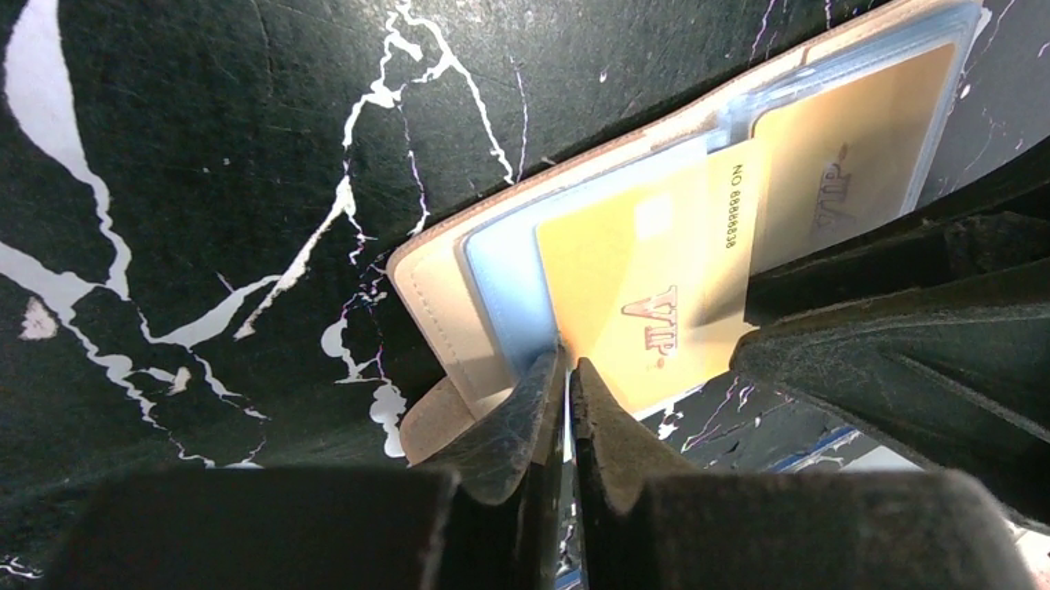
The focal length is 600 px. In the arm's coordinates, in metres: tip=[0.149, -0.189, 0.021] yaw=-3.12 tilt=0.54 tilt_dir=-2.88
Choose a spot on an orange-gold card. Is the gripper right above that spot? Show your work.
Orange-gold card: pixel (646, 255)
Spot straight below the gripper: (549, 341)
Error right in the picture ≈ 0.023 m
Error up in the picture ≈ 0.026 m
Picture right, in the arm's axes = (cos(yaw), sin(yaw)) = (cos(-3.12), sin(-3.12)) = (-1.000, -0.022)
Picture up, in the arm's axes = (-sin(yaw), cos(yaw)) = (0.022, -1.000)
Move = error right × picture right + error up × picture up = 0.023 × (-1.000, -0.022) + 0.026 × (0.022, -1.000) = (-0.022, -0.027) m
Target = tip + move = (0.149, -0.189) + (-0.022, -0.027) = (0.127, -0.216) m
Length of the move = √((-0.022)² + (-0.027)²) = 0.035 m
Lined up (within 0.02 m)? 0.035 ≥ 0.02, so no
